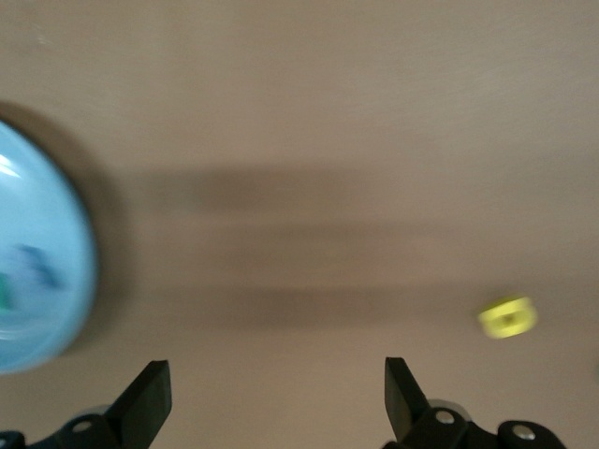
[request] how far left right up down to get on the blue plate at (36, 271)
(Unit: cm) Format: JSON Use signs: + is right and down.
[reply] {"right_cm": -18.5, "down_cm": -2.2}
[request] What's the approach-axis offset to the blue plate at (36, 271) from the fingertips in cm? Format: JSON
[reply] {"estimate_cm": 10.2}
